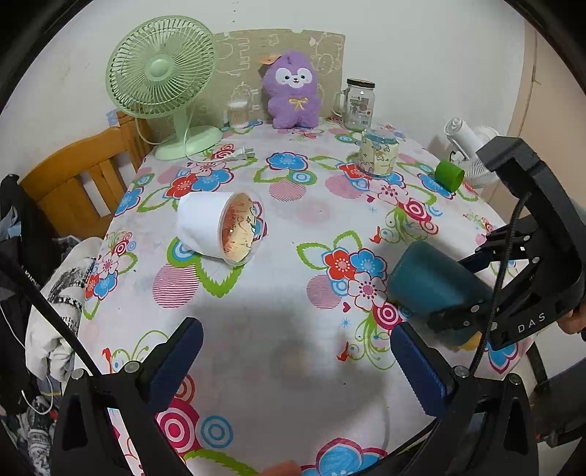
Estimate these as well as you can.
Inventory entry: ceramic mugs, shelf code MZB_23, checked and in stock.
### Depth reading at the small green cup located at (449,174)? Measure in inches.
~12.9 inches

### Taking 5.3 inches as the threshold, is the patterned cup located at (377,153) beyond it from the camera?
yes

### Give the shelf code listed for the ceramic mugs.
The shelf code for the ceramic mugs is MZB_23.

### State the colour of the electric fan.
The electric fan is pale green.

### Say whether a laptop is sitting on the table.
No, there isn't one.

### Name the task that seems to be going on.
Handling cups on a table

